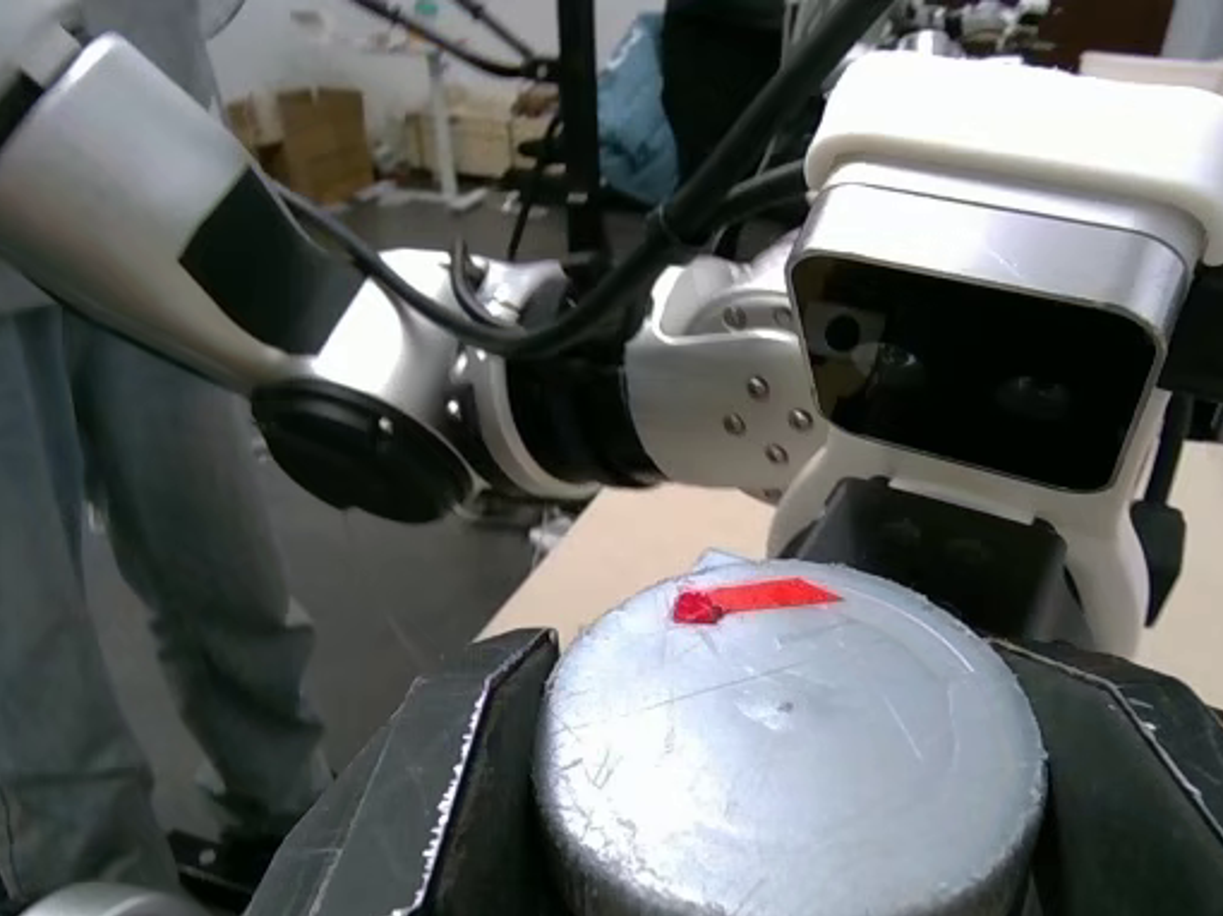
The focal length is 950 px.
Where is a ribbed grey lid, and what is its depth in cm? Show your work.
Position in the image: (782, 782)
Opposite edges: (535, 781), (1044, 781)
Size in the image = 1044 − 535 = 509 px
Real size ≈ 4.2 cm
Distance from the camera = focal length × real size / size in the image = 950 × 4.2 / 509 = 7.8 cm
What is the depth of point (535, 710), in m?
0.086
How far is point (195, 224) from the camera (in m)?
0.246
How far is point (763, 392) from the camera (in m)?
0.222
